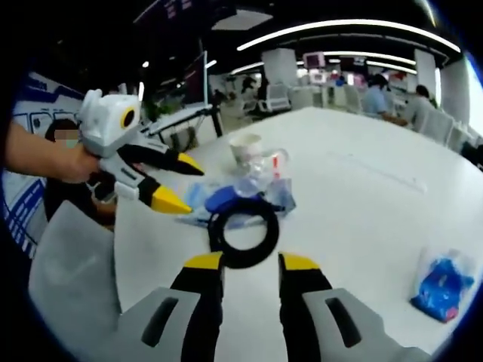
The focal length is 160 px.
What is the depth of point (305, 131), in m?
0.551
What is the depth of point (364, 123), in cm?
57.5
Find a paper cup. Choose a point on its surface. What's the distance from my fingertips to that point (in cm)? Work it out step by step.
Where the fingertips would meet: at (262, 248), depth: about 12.8 cm
Paper cup: at (245, 146), depth: about 31.2 cm
Forward = object depth - fingertip depth = 31.2 - 12.8 = 18.4 cm
Right of the fingertips: about -1.7 cm
Down from the fingertips: about -12.8 cm
Distance = sqrt(forward^2 + right^2 + down^2) = sqrt(18.4^2 + (-1.7)^2 + (-12.8)^2) = 22.5 cm
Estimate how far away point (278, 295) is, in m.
0.148
